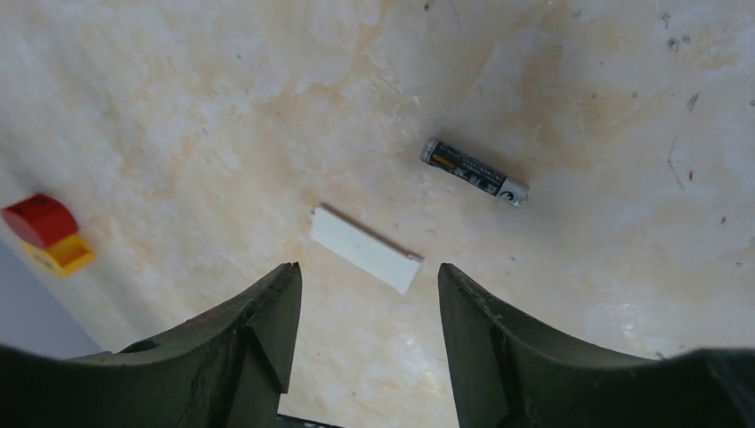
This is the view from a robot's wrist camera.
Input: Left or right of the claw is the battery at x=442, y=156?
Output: right
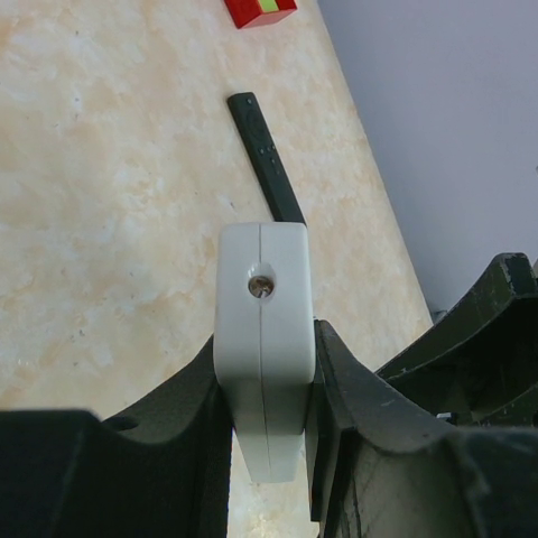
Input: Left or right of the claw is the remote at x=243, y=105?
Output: left
